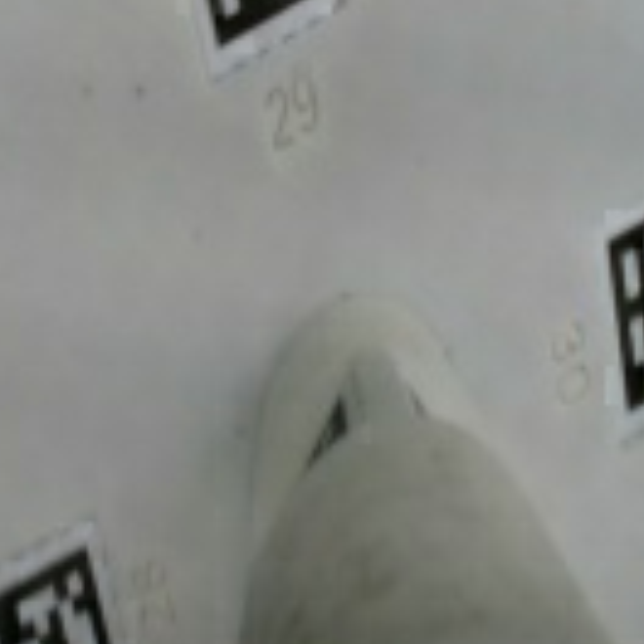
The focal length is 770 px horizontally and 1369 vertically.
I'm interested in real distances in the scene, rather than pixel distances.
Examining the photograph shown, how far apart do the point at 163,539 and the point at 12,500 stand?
29mm

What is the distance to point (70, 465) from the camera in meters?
0.148

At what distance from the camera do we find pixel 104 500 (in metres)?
0.149

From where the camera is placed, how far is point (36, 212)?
14.2 centimetres

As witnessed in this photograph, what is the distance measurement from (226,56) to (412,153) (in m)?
0.035

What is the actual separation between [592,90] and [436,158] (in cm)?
3.0

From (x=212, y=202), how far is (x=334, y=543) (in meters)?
0.074

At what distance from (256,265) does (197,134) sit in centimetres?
1.7

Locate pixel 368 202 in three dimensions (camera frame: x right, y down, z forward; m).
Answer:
(0.009, -0.013, 0.145)

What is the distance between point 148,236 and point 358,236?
0.128 ft

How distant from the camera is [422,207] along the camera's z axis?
146mm

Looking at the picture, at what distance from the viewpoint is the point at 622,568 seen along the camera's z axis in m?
0.157

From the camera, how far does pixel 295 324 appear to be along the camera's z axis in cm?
14.7

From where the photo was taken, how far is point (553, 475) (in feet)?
0.504

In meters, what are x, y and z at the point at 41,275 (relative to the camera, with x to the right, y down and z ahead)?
(-0.051, -0.005, 0.143)

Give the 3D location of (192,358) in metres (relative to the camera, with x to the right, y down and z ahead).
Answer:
(-0.025, 0.004, 0.147)

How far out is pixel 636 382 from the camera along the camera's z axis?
0.152m

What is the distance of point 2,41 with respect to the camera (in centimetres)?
13.8
